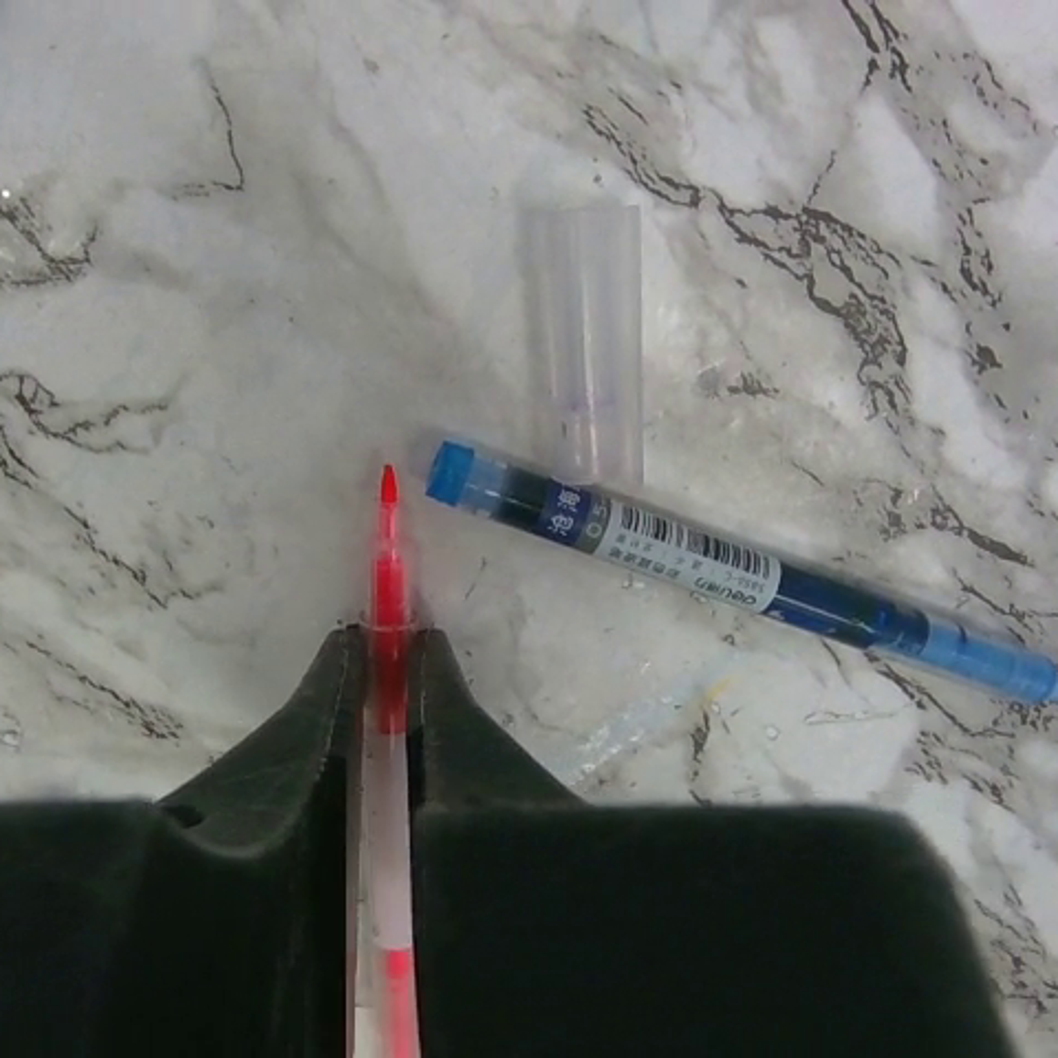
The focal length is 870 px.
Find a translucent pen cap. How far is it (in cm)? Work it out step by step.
Location: (580, 252)
Endpoints: (582, 208), (585, 481)
Apparent size = √((585 − 582)² + (481 − 208)²) = 273 px
Real size ≈ 4.2 cm
Distance from the camera = focal length × real size / apparent size = 870 × 4.2 / 273 = 13.4 cm
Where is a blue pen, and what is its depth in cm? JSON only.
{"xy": [598, 523], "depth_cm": 13.4}
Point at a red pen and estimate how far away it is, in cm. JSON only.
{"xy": [397, 942], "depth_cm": 3.0}
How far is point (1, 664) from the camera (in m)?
0.154
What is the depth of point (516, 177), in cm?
12.5
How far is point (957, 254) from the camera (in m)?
0.128
